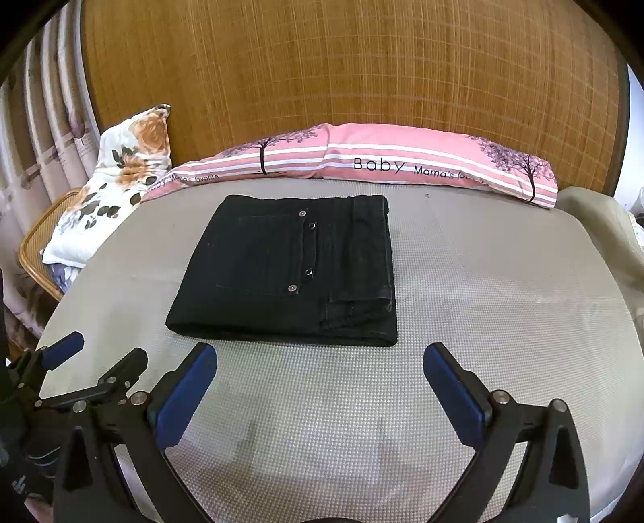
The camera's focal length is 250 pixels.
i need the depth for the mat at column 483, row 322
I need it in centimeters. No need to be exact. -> 24cm, roughly.
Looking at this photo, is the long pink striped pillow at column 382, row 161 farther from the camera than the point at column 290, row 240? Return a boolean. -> true
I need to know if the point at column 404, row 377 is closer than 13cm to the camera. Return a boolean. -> false
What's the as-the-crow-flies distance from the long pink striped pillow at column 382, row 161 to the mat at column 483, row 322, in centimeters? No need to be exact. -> Best guess: 33cm.
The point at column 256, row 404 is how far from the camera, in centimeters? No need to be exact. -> The camera is 20cm from the point at column 256, row 404.
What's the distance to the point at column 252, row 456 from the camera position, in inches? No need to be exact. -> I'd say 7in.
